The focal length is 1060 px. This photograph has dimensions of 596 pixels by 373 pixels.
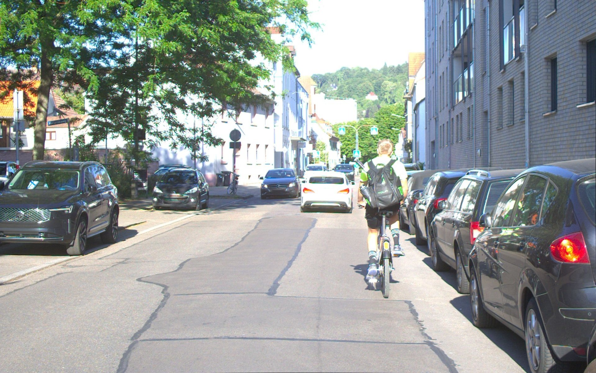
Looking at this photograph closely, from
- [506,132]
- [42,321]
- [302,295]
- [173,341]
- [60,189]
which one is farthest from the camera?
[506,132]

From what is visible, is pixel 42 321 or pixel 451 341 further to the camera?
pixel 42 321

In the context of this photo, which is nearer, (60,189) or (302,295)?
(302,295)

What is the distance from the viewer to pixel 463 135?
53.3 m

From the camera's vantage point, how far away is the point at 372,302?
12072mm

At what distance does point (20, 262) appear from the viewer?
18.5 m

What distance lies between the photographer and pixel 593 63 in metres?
20.7

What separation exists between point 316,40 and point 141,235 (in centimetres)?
1054

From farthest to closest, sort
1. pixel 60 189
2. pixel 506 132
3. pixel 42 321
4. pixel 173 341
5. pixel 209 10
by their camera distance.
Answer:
1. pixel 506 132
2. pixel 209 10
3. pixel 60 189
4. pixel 42 321
5. pixel 173 341

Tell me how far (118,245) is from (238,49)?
11812 mm

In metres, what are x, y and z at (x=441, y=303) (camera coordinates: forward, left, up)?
(12.27, -1.68, -1.39)

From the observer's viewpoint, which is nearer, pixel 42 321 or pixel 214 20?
pixel 42 321

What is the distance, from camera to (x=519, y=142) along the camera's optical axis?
29856 millimetres

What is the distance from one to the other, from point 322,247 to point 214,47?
14.7 metres

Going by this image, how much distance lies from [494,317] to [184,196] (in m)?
28.9

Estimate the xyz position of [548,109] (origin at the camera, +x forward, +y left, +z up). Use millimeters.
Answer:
(24656, -5848, 1690)

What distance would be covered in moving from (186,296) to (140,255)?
7.06 m

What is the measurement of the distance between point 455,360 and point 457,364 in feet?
0.64

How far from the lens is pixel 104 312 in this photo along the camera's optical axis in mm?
11334

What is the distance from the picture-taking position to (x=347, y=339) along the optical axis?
31.2ft

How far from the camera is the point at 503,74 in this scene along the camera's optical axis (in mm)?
34189

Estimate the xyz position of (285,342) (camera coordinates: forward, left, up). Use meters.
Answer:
(9.18, 0.09, -1.37)

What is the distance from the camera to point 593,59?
20713 millimetres
